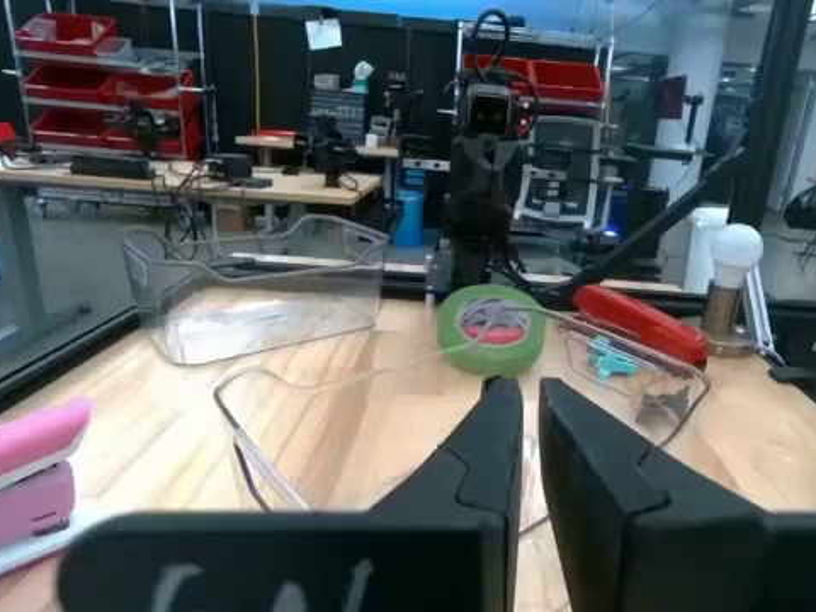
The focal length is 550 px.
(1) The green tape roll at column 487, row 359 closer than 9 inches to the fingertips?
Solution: Nope
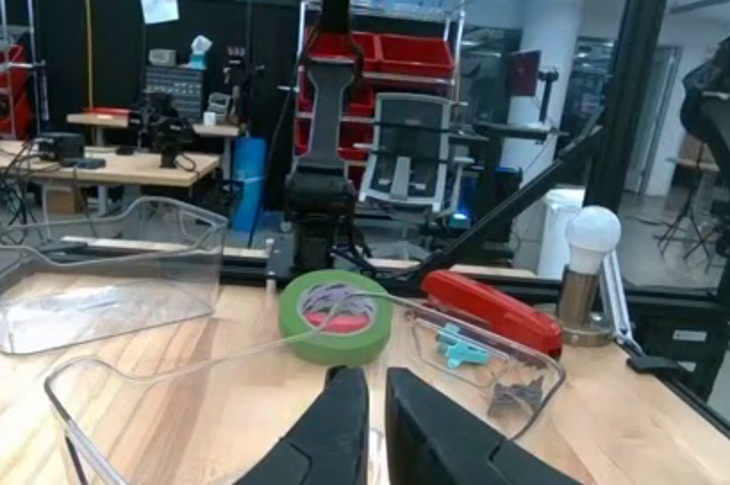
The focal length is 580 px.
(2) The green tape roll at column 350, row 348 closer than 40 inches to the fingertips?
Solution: Yep
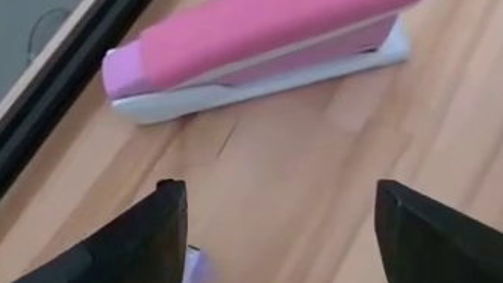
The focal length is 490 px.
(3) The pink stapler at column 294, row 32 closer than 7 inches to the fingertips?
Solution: Yep
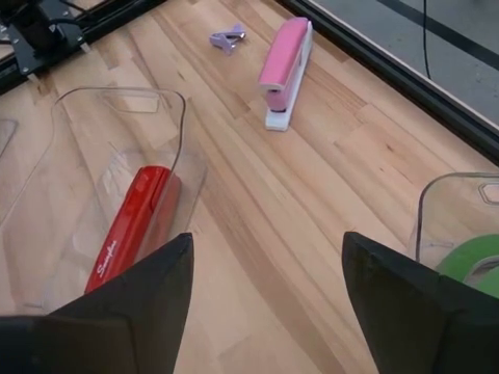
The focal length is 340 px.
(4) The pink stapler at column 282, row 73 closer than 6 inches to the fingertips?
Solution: Nope
